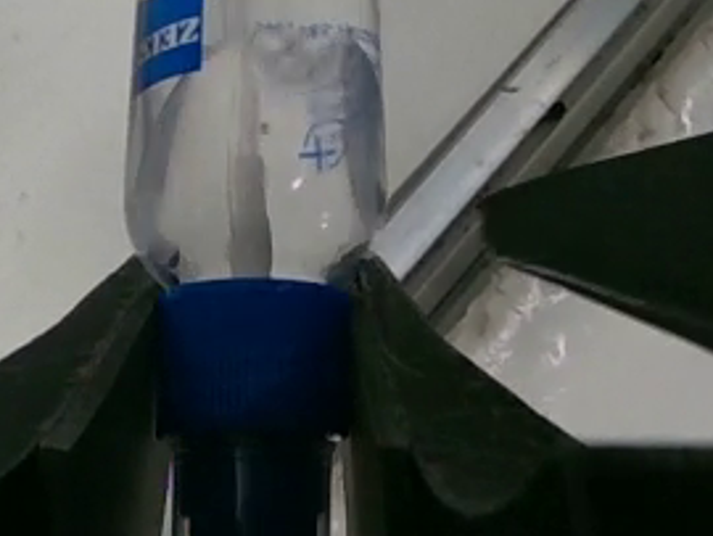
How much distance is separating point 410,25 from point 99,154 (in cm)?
11.1

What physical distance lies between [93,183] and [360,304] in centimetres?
19.3

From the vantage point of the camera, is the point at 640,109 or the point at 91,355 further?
the point at 640,109

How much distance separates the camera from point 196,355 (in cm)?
11.1

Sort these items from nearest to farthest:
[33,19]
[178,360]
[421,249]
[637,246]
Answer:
[178,360] → [637,246] → [33,19] → [421,249]

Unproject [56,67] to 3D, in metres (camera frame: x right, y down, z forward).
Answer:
(-0.084, -0.056, 0.282)

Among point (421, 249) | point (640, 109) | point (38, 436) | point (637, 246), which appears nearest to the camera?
point (38, 436)

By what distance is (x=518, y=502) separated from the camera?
43 mm

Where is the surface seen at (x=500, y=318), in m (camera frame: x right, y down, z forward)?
(0.051, 0.017, 0.379)

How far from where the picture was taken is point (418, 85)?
13.36 inches

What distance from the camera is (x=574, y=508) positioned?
1.46 inches

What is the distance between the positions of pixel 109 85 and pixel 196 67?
7.29 inches

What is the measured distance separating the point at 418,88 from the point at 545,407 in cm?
13.4

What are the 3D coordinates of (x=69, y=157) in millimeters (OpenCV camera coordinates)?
(-82, -32, 290)

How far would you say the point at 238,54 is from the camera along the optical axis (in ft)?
0.378

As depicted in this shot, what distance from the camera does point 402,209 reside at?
13.77 inches

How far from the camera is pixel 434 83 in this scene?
0.342 meters

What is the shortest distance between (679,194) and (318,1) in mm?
73

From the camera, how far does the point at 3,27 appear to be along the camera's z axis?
0.273 meters

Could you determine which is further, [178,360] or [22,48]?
[22,48]

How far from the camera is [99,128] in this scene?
292 mm

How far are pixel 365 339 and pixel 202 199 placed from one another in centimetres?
2.4

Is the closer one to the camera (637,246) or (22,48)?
(637,246)
